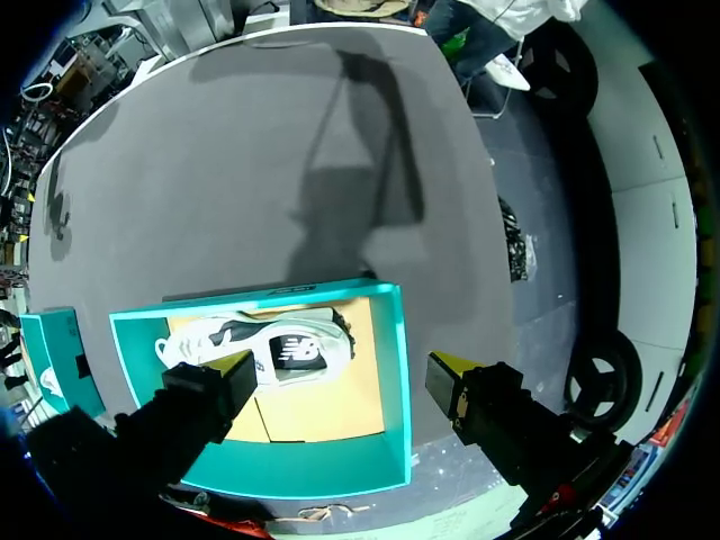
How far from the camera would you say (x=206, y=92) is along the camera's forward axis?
32.5cm

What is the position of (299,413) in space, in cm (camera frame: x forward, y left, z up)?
(34.4, 8.9, -24.4)

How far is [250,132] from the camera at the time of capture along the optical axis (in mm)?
339

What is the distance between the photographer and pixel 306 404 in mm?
346

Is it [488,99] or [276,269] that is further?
[488,99]

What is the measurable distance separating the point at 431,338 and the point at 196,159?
52.2cm

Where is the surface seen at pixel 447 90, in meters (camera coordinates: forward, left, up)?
(0.381, -0.207, 0.391)

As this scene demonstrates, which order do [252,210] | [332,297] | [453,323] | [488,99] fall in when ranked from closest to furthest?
[332,297] → [252,210] → [453,323] → [488,99]

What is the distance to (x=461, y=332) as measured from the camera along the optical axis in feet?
1.248

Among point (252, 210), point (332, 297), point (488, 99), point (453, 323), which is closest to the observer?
point (332, 297)

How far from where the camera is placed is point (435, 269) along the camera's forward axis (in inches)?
14.73

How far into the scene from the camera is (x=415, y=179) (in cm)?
37.1

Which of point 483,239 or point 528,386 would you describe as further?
point 528,386

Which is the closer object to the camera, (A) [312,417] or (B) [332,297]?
(B) [332,297]

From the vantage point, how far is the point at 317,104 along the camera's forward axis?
1.155 ft

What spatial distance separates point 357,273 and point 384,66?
0.440 m

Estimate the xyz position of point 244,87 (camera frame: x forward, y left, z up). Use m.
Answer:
(0.335, 0.215, 0.364)

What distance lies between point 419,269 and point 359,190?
0.156m

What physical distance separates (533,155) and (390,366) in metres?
1.965

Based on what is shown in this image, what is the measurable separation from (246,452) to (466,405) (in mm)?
428

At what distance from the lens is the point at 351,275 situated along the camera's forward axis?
0.359 metres

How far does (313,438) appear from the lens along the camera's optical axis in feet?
1.129

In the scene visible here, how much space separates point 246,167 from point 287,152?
7.2cm
